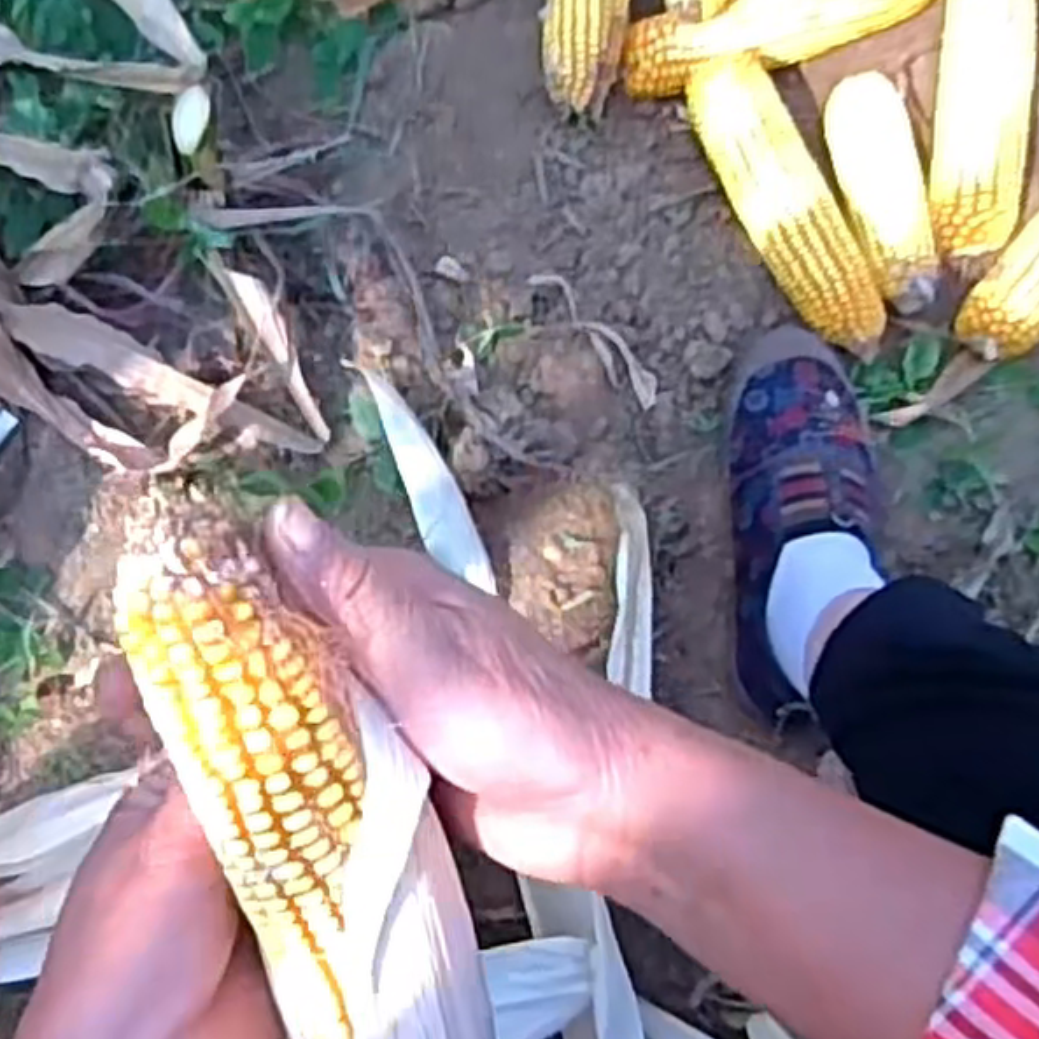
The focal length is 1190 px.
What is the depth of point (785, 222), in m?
0.74
